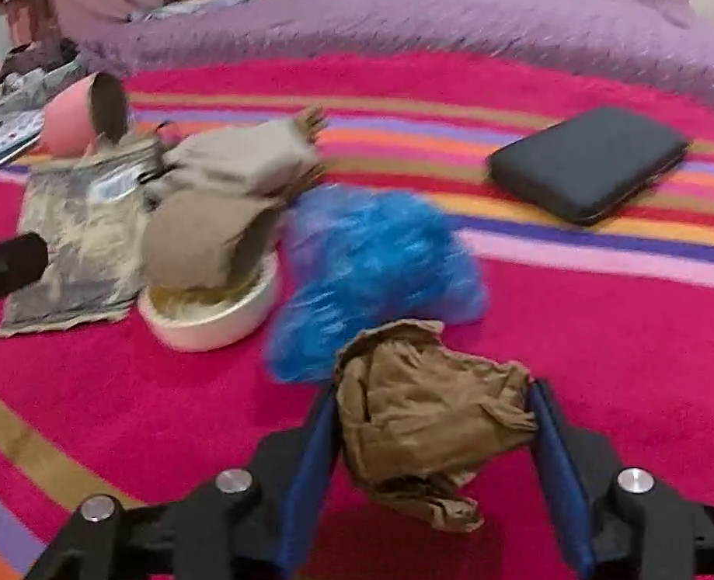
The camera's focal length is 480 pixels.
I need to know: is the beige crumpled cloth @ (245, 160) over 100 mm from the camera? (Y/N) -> Y
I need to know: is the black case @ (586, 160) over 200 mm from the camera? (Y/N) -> Y
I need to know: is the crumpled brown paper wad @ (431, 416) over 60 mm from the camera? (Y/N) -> Y
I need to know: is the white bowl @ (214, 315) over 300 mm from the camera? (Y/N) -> N
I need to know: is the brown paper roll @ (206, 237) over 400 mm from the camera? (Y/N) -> N
